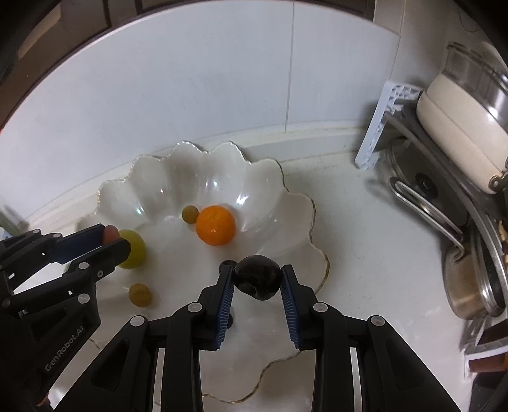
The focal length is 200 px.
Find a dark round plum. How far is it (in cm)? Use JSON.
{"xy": [258, 282], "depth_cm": 10.6}
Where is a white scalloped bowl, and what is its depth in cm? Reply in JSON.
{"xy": [283, 192], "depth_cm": 19.8}
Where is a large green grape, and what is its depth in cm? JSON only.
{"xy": [136, 250], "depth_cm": 19.0}
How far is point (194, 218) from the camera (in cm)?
22.9
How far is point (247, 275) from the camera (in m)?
0.108
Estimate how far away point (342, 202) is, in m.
0.262
